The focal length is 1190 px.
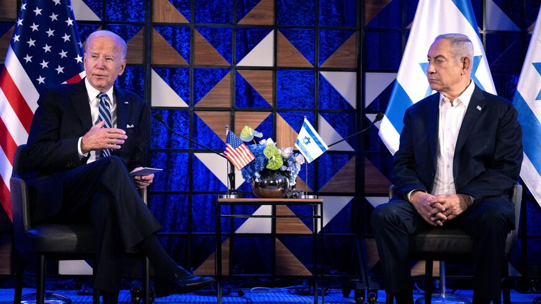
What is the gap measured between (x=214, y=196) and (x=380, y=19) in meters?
1.94

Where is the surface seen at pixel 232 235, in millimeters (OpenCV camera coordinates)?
(-291, 650, 9250)

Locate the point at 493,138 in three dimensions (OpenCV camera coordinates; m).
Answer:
(1.15, -0.07, 6.18)

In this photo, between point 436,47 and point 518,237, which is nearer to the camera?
point 436,47

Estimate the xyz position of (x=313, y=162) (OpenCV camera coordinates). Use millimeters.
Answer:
(344, 84, 9500)

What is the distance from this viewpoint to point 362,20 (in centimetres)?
949

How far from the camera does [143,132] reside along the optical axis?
23.0 ft

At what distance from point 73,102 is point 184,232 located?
2909mm

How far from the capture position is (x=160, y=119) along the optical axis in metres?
7.70

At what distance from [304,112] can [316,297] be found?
7.63ft

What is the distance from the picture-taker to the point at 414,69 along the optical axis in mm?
8555

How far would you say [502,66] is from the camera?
376 inches

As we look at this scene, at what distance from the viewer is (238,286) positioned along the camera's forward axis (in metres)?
9.28

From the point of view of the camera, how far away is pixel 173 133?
9.35 metres

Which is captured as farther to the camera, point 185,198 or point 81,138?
point 185,198

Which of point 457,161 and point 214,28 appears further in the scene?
point 214,28

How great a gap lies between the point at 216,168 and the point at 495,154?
366 cm

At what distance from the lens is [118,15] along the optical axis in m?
9.33

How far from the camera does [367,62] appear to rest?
9547 mm

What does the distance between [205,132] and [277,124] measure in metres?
0.57

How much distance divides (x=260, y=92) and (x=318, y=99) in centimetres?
46
